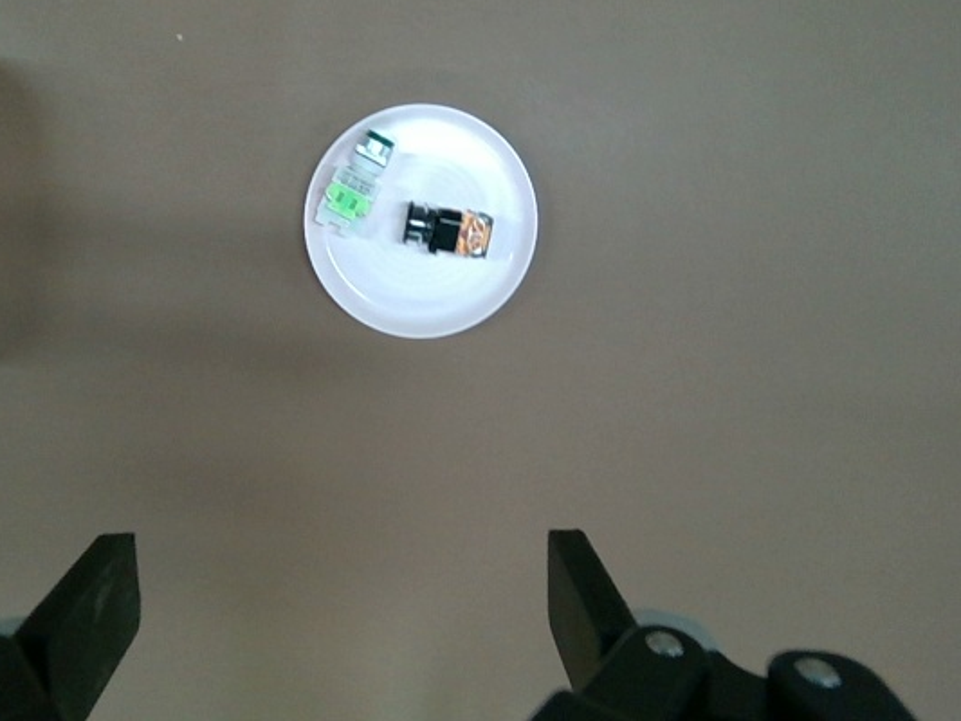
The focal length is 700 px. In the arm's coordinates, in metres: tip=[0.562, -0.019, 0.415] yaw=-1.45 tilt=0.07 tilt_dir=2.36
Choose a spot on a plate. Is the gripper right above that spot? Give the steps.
Plate: at (413, 292)
Going straight down, the gripper lands at: (396, 285)
Offset right in the picture ≈ 0.013 m
Offset up in the picture ≈ -0.007 m
Picture right, in the arm's axes = (cos(yaw), sin(yaw)) = (cos(-1.45), sin(-1.45)) = (0.121, -0.993)
Picture up, in the arm's axes = (-sin(yaw), cos(yaw)) = (0.993, 0.121)
Move = offset right · picture right + offset up · picture up = 0.013 · (0.121, -0.993) + (-0.007) · (0.993, 0.121) = (-0.005, -0.014) m
Goal = tip + move = (0.562, -0.019) + (-0.005, -0.014) = (0.557, -0.033) m
Distance to move = √((-0.005)² + (-0.014)²) = 0.015 m
Lined up (within 0.02 m)? 0.015 < 0.02, so yes
